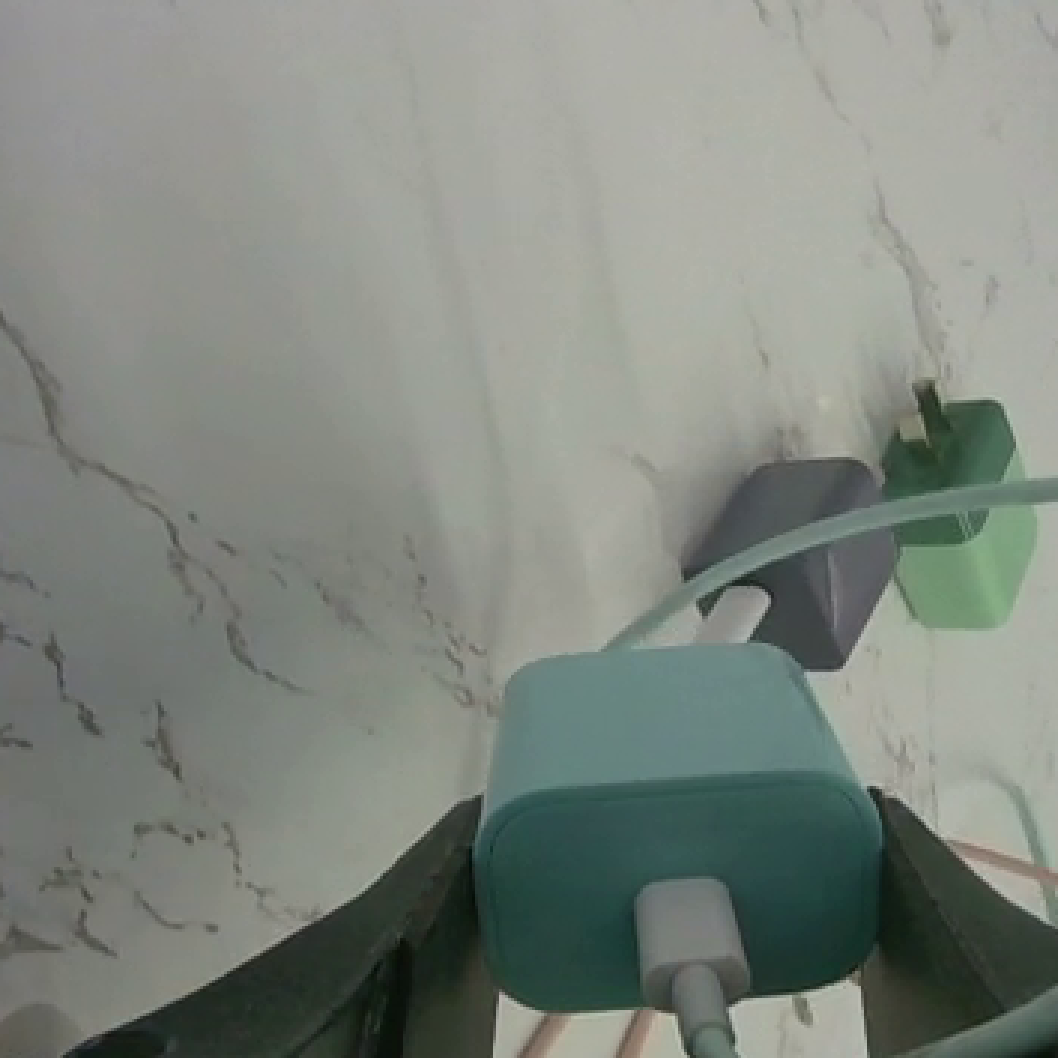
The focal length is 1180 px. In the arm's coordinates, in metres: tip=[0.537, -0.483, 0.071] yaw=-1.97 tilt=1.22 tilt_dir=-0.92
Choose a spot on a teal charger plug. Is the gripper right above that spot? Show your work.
Teal charger plug: at (673, 763)
Where the gripper would land: (431, 818)
Offset right in the picture ≈ -0.023 m (as if seen from straight overhead; perspective puts the point's pixel right of the landing spot)
Offset up in the picture ≈ 0.008 m
Picture right, in the arm's axes = (cos(yaw), sin(yaw)) = (cos(-1.97), sin(-1.97)) = (-0.389, -0.921)
Picture up, in the arm's axes = (-sin(yaw), cos(yaw)) = (0.921, -0.389)
Move = offset right × picture right + offset up × picture up = -0.023 × (-0.389, -0.921) + 0.008 × (0.921, -0.389) = (0.016, 0.018) m
New position = tip + move = (0.537, -0.483) + (0.016, 0.018) = (0.553, -0.465) m
Distance to move = √(0.016² + 0.018²) = 0.024 m
Lined up (within 0.02 m)? 0.024 ≥ 0.02, so no
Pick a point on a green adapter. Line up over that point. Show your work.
Green adapter: at (960, 563)
Where the gripper would land: (431, 818)
Offset right in the picture ≈ 0.145 m
Offset up in the picture ≈ 0.057 m
Picture right, in the arm's axes = (cos(yaw), sin(yaw)) = (cos(-1.97), sin(-1.97)) = (-0.389, -0.921)
Picture up, in the arm's axes = (-sin(yaw), cos(yaw)) = (0.921, -0.389)
Move = offset right × picture right + offset up × picture up = 0.145 × (-0.389, -0.921) + 0.057 × (0.921, -0.389) = (-0.004, -0.156) m
New position = tip + move = (0.537, -0.483) + (-0.004, -0.156) = (0.533, -0.639) m
Distance to move = √((-0.004)² + (-0.156)²) = 0.156 m
Lined up to begin with (within 0.02 m)? 0.156 ≥ 0.02, so no
